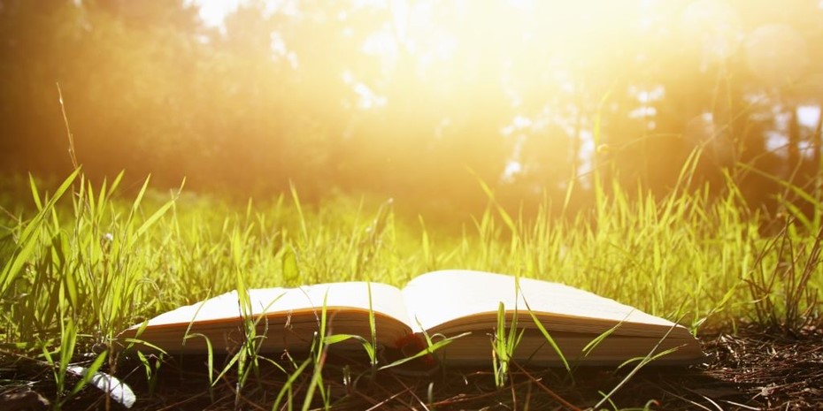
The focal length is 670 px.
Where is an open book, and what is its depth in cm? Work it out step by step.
Pixel: (430, 319)
Edges: (129, 328), (696, 341)
Apparent size = √((696 - 129)² + (341 - 328)²) = 567 px
Real size ≈ 28.0 cm
Distance from the camera = focal length × real size / apparent size = 670 × 28.0 / 567 = 33.1 cm
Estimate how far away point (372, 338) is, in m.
0.313
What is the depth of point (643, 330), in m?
0.326
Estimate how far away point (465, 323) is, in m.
0.313
